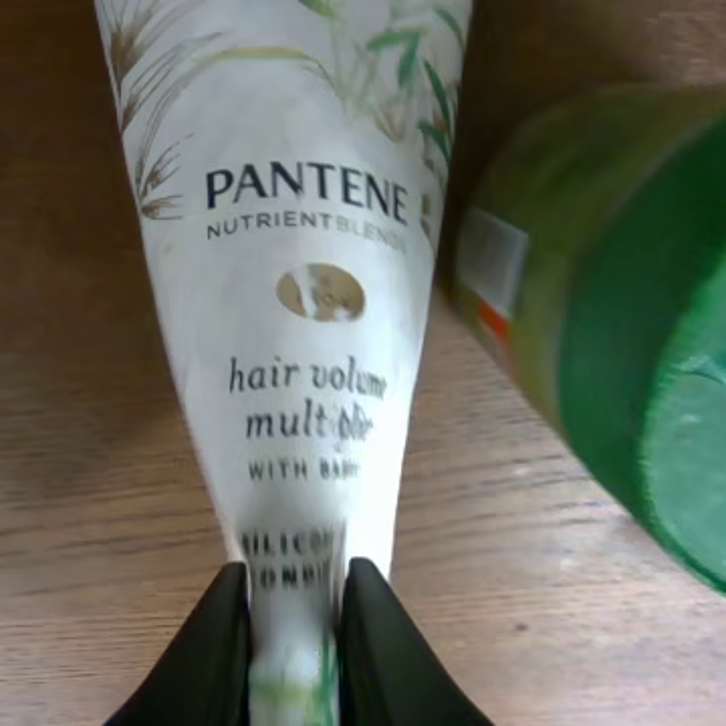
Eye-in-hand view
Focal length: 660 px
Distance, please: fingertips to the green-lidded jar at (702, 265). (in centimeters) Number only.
6.7
